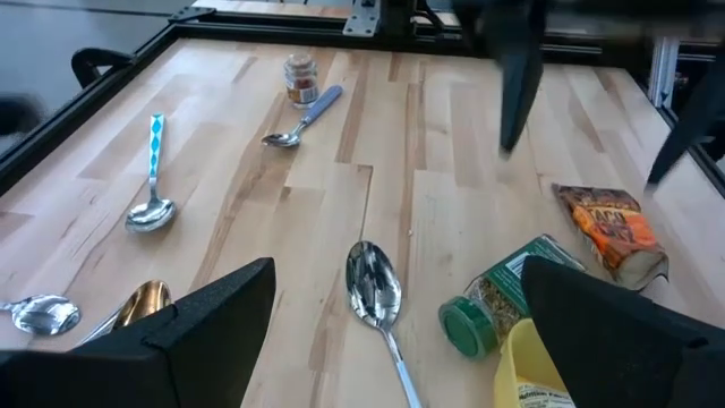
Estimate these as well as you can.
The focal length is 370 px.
Operator: Could the gripper sweep through the whole left half of the photo and hit the green spice jar?
Robot: no
Operator: If the green spice jar were pushed sideways toward the image's middle, would it go left or right?
Robot: left
